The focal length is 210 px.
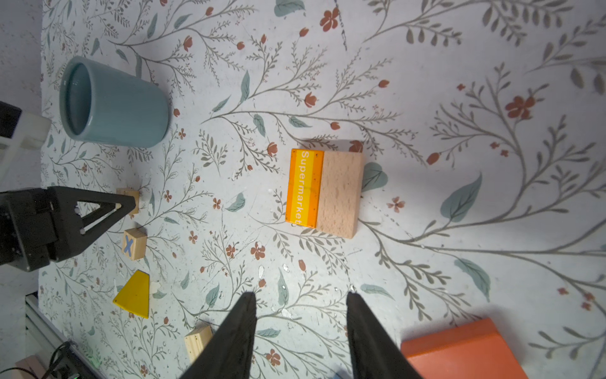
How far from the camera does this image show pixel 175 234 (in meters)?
0.263

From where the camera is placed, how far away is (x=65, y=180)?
396 millimetres

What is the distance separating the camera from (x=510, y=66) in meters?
0.127

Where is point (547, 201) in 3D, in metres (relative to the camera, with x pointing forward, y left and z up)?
(0.121, -0.142, -0.009)

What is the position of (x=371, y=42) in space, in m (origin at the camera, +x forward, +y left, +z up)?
(0.160, -0.053, 0.101)

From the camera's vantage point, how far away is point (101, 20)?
1.068 ft

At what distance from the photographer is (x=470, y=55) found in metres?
0.135

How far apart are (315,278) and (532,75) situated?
19.3 centimetres

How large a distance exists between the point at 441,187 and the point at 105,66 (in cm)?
31.6

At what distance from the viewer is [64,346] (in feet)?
1.298

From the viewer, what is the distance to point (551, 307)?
4.80 inches

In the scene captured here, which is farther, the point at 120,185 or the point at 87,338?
the point at 87,338

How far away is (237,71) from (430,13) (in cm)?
16.9

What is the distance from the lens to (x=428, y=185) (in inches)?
5.77

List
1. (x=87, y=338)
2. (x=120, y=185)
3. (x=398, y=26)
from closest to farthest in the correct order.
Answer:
1. (x=398, y=26)
2. (x=120, y=185)
3. (x=87, y=338)

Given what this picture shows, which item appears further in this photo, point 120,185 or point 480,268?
point 120,185

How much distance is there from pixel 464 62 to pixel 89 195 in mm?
361

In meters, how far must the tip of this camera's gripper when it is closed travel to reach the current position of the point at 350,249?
0.087

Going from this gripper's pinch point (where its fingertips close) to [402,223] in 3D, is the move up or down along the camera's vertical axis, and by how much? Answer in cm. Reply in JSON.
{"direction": "up", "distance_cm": 2.4}

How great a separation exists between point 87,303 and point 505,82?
607 millimetres

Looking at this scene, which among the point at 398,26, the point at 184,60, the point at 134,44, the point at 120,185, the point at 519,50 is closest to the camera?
the point at 519,50

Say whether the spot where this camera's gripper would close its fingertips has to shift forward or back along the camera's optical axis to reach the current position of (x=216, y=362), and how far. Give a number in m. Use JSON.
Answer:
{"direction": "back", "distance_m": 0.035}

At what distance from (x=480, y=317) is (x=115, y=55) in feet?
1.635

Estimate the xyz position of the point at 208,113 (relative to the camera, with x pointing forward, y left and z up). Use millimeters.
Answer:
(234, 103, 74)

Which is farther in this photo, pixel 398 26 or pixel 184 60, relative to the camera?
pixel 184 60

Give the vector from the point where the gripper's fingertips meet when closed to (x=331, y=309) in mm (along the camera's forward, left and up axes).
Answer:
(84, -27, -47)

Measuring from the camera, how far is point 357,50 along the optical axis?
16.4 centimetres
